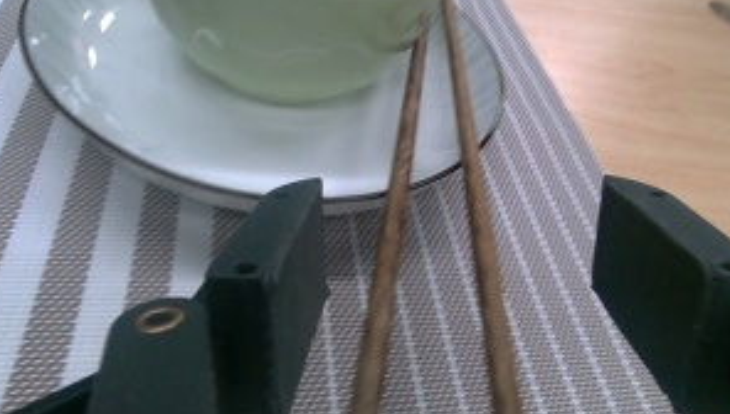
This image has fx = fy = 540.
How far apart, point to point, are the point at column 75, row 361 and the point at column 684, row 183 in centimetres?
26.5
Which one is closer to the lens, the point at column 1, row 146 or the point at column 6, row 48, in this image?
point at column 1, row 146
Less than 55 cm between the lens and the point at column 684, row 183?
yes
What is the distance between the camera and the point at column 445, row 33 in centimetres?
25.1
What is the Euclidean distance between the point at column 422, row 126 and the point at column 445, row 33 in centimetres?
5.7
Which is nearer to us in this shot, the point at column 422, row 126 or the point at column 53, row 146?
point at column 53, row 146
